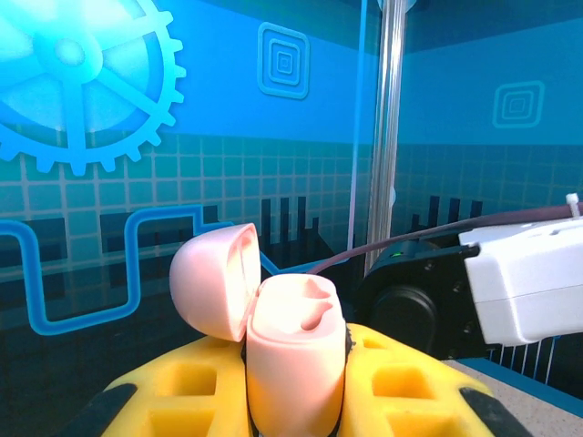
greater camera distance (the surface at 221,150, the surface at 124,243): the surface at 221,150
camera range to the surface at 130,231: 494 millimeters
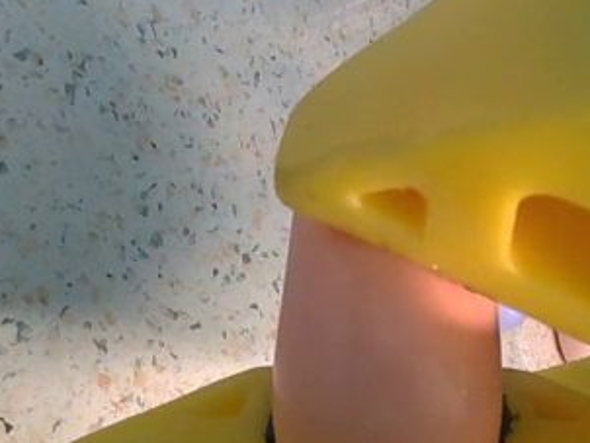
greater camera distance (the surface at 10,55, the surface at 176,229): the surface at 176,229
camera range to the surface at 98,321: 154 millimeters
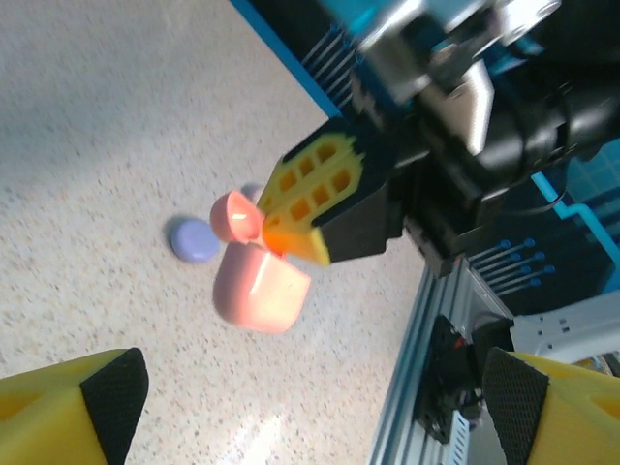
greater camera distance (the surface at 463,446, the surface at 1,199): the surface at 463,446
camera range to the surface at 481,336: 512 millimeters
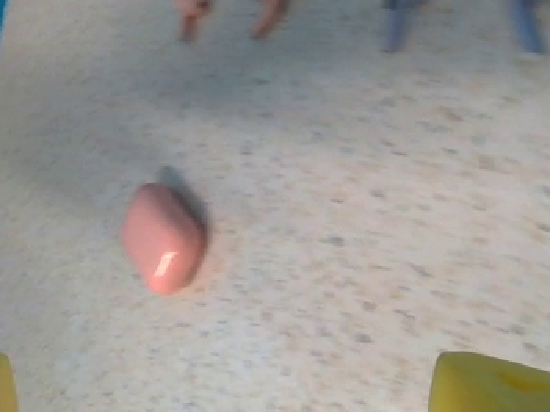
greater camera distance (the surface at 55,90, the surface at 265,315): the surface at 55,90
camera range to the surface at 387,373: 228 millimeters
